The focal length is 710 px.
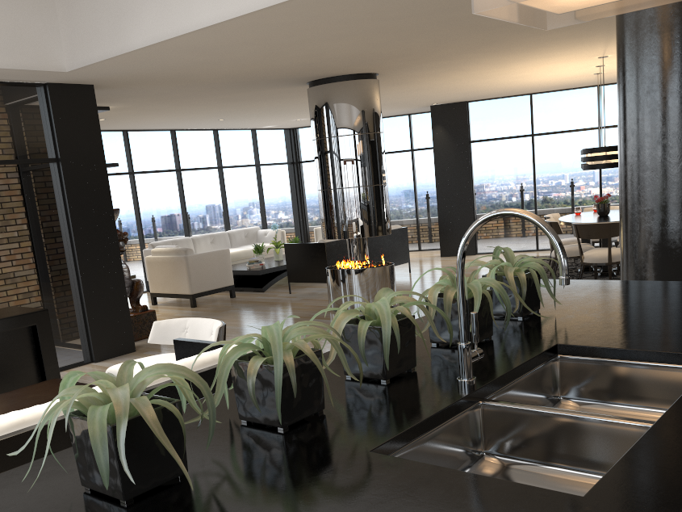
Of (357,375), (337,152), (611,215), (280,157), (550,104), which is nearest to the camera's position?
(357,375)

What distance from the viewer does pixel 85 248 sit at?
7174 mm

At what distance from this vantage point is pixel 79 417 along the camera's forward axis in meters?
1.24

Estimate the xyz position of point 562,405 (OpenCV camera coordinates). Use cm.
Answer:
(63, 43, 200)

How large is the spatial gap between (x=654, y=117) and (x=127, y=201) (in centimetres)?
1004

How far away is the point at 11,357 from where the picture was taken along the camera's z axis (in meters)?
5.97

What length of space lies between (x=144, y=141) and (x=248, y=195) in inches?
99.1

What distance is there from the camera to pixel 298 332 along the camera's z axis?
1607mm

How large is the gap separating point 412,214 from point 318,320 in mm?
6814

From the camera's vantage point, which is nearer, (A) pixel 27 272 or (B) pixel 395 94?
(A) pixel 27 272

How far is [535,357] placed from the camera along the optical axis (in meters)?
1.90

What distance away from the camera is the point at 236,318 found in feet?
29.5

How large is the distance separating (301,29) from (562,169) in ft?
26.6

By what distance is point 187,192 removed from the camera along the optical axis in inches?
521

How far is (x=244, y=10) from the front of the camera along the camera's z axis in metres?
5.01

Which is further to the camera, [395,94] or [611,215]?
[395,94]

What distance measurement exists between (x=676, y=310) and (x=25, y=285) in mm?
6084

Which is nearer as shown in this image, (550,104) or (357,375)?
(357,375)

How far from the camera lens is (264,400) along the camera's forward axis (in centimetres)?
152

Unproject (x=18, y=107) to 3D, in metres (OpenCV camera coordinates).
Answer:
(-2.99, -1.36, 6.81)

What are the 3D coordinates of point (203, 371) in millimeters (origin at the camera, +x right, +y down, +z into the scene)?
(-659, 556, 3394)

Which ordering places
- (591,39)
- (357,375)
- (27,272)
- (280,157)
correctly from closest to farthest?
(357,375), (27,272), (591,39), (280,157)

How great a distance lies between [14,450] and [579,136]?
11.5 meters
